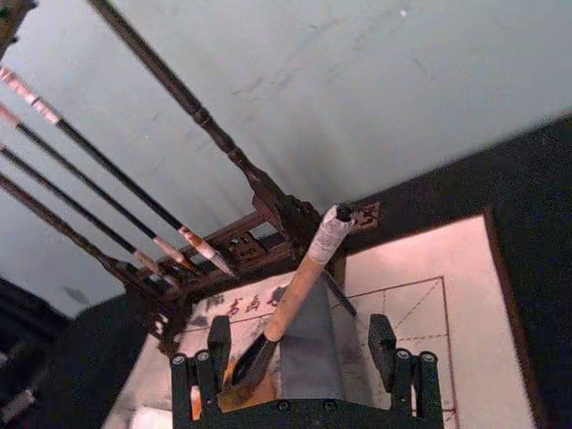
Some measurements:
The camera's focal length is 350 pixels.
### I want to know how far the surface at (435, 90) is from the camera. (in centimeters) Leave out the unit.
32.8

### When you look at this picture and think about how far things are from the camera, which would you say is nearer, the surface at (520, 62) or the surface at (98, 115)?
surface at (520, 62)

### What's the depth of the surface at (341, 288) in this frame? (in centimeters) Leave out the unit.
34.2

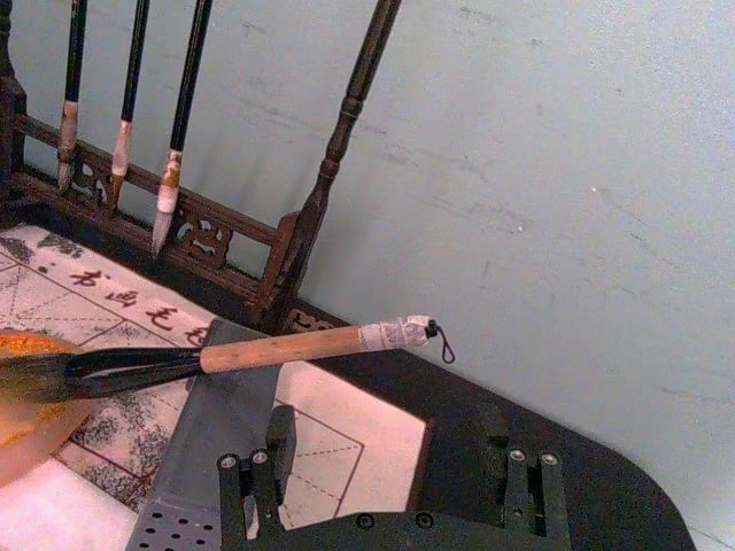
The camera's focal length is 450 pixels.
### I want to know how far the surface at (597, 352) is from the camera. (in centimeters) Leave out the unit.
40.4

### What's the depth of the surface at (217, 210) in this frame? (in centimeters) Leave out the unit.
31.8

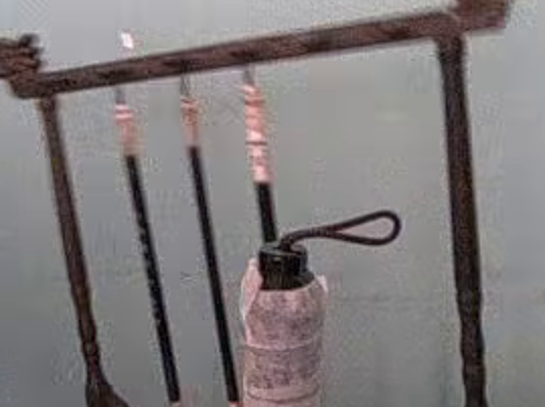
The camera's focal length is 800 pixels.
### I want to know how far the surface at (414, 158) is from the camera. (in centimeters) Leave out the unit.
51.8

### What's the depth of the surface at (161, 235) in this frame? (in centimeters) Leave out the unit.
63.3

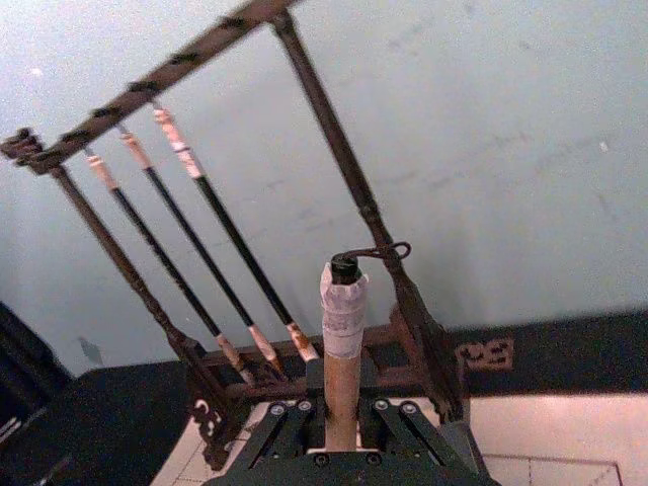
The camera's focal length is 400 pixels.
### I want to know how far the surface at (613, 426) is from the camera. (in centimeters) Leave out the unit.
27.2

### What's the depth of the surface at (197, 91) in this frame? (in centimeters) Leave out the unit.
39.3

